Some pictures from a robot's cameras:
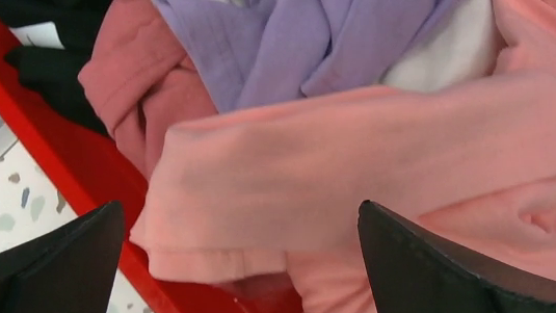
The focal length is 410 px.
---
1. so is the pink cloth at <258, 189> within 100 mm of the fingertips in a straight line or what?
yes
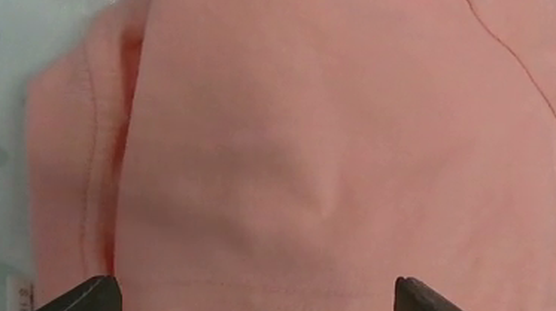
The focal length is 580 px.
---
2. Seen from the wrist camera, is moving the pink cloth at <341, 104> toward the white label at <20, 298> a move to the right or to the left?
left
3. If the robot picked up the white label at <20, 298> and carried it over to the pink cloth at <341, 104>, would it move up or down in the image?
up
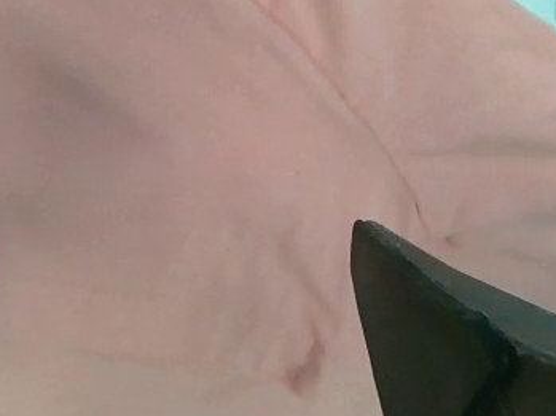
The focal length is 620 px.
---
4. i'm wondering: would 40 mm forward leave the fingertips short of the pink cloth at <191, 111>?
yes
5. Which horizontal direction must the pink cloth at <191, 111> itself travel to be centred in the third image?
right
